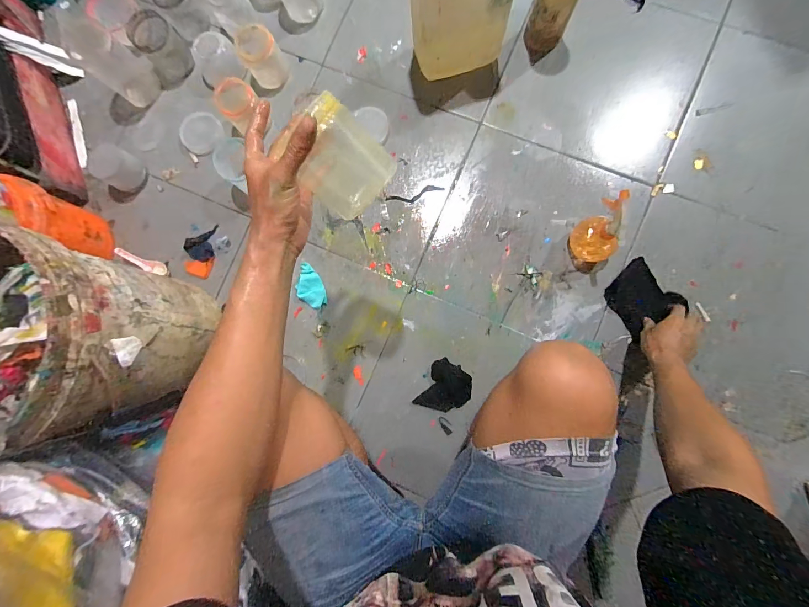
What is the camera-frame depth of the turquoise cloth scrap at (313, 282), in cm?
77.3
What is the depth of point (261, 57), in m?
0.745
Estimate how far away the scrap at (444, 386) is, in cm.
73.5
